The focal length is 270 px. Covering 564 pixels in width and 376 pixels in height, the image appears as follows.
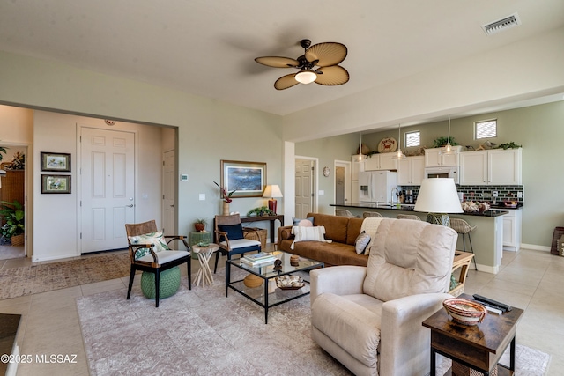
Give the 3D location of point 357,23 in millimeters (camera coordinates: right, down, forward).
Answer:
(758, -1659, 2742)

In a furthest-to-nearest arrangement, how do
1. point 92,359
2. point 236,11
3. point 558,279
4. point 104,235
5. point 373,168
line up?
point 373,168 > point 104,235 > point 558,279 > point 236,11 > point 92,359

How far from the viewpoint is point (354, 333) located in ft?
5.62

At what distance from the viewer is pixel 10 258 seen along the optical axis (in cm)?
477

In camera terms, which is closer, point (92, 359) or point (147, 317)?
point (92, 359)

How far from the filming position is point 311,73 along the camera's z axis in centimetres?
285

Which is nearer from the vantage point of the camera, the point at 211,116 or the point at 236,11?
the point at 236,11

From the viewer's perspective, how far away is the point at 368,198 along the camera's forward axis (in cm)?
806

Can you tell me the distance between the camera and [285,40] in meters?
3.06

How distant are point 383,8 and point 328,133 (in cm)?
288

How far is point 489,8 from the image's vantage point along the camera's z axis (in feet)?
8.23

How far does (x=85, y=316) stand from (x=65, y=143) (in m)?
3.60

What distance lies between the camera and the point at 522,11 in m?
2.56

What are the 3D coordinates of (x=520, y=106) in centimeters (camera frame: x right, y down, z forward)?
(507, -172, 579)

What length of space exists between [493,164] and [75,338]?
761cm

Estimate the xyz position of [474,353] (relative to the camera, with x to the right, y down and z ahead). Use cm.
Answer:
(98, 84, 138)

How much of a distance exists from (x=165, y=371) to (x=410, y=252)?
2.01m

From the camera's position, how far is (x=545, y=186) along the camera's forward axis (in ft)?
18.4

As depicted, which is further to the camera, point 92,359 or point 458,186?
point 458,186

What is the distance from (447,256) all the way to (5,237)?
8030mm

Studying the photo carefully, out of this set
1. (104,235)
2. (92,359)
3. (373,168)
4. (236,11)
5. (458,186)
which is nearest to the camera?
(92,359)

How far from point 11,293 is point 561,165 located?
9.18m

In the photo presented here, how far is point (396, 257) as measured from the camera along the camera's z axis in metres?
2.26
